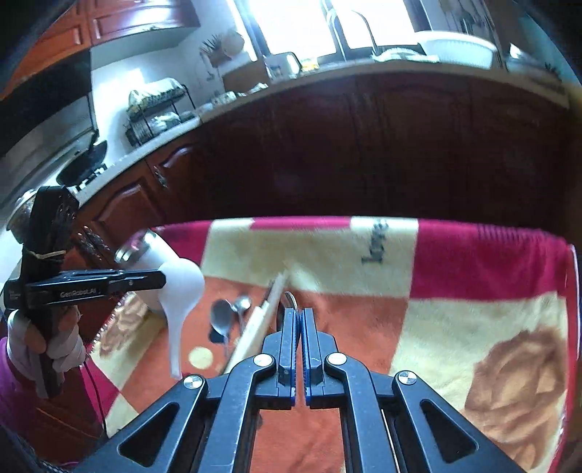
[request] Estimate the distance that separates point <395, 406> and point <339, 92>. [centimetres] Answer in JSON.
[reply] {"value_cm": 89.9}
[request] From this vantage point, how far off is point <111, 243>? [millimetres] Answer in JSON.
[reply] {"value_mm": 689}
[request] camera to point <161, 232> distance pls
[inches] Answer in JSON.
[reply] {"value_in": 19.7}
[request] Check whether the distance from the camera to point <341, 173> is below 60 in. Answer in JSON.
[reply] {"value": true}
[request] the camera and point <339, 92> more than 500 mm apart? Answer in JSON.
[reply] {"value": true}
